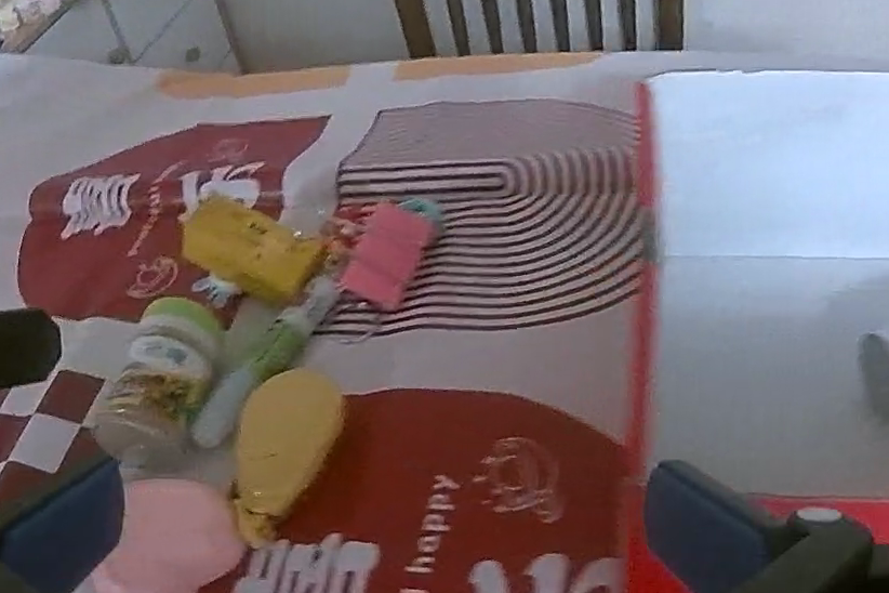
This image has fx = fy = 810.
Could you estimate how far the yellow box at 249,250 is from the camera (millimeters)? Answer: about 426 mm
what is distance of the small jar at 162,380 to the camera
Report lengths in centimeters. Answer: about 37.0 cm
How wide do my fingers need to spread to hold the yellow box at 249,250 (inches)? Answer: about 1.7 in
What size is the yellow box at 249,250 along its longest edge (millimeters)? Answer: about 77 mm
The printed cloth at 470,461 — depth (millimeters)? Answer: about 341 mm
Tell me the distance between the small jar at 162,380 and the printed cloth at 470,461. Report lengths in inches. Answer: about 5.9 in
